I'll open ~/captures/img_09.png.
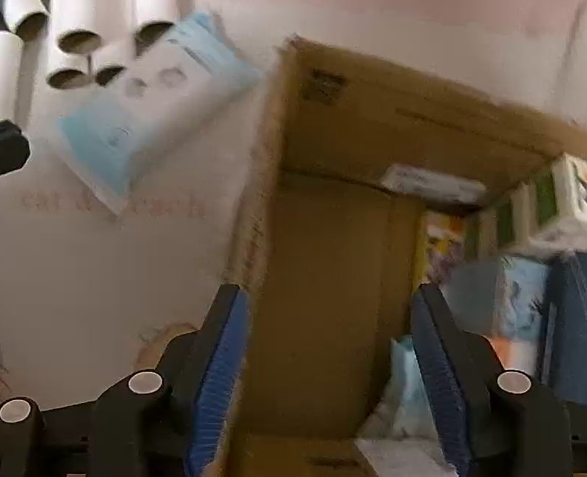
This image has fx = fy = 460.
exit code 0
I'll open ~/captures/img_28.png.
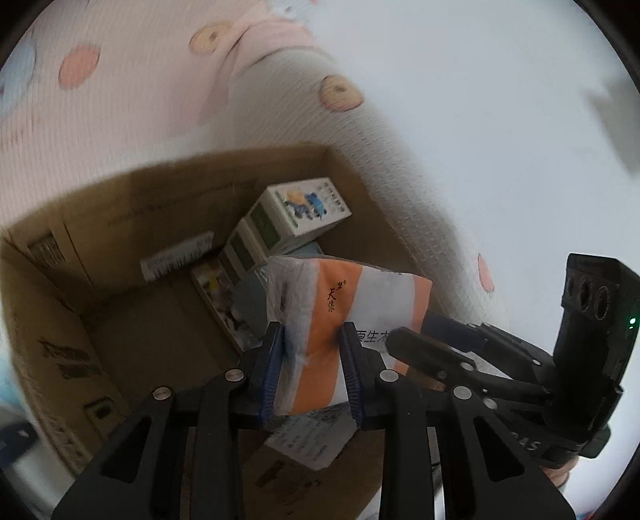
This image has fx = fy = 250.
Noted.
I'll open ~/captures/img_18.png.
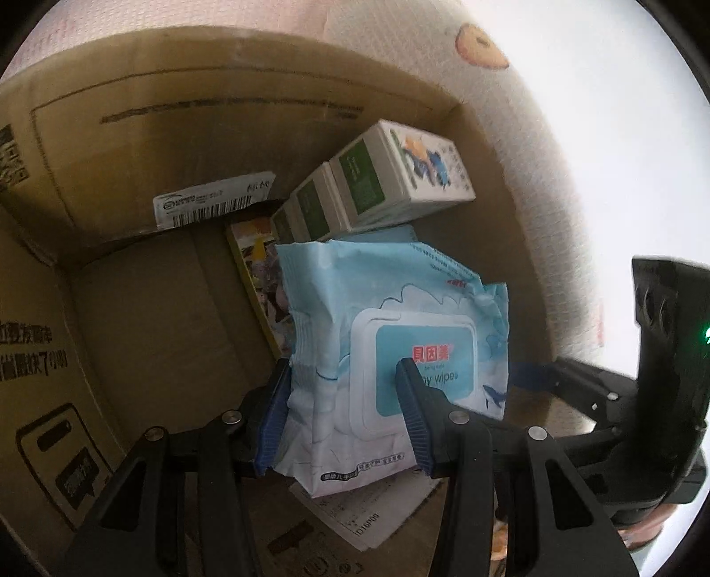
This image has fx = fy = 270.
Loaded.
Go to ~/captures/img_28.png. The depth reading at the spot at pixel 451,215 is 0.26 metres.
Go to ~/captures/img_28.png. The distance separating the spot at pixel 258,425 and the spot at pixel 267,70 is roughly 0.38 metres.
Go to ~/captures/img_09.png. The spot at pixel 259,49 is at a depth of 0.41 metres.
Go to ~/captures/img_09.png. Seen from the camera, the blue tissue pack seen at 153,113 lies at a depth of 0.35 metres.
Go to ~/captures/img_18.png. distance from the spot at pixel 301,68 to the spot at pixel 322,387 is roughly 0.14 metres
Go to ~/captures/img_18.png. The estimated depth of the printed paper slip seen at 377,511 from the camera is 0.13 metres.
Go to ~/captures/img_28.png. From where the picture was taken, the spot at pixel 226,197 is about 0.20 metres away.
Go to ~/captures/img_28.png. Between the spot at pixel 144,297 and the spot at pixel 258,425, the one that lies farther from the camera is the spot at pixel 144,297.
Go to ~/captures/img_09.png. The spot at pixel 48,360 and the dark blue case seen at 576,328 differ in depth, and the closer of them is the dark blue case seen at 576,328.
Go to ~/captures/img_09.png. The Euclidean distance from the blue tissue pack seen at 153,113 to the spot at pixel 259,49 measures 0.13 metres.
